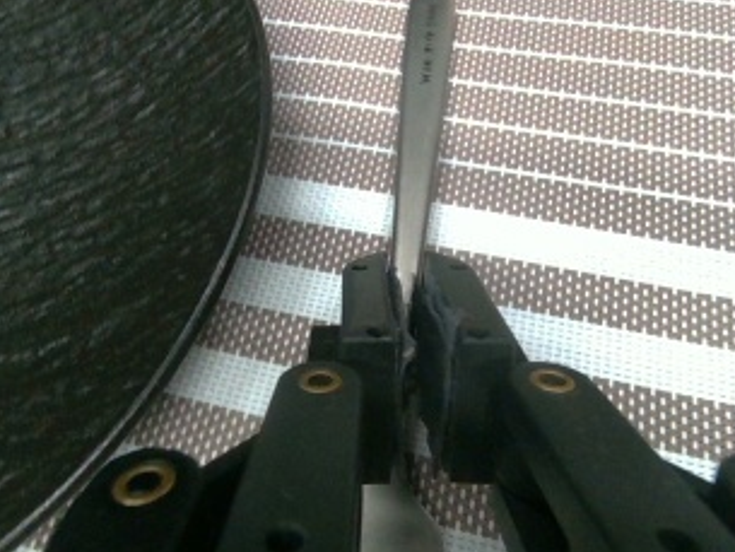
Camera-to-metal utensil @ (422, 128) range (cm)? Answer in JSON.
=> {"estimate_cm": 12.0}
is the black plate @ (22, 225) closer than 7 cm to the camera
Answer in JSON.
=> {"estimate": false}
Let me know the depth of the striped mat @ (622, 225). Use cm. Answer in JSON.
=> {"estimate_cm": 12.1}
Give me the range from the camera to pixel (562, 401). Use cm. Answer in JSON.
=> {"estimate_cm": 6.5}
